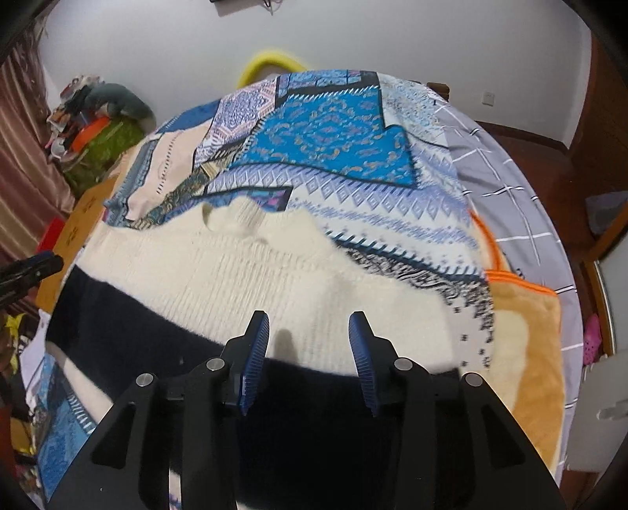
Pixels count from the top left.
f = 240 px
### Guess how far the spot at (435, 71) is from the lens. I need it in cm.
87.3cm

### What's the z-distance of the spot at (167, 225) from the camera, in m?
0.231m

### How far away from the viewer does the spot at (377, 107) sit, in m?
0.336m

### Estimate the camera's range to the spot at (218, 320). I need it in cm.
16.1cm

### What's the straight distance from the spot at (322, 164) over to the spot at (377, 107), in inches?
6.9in

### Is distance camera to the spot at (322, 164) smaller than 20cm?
No

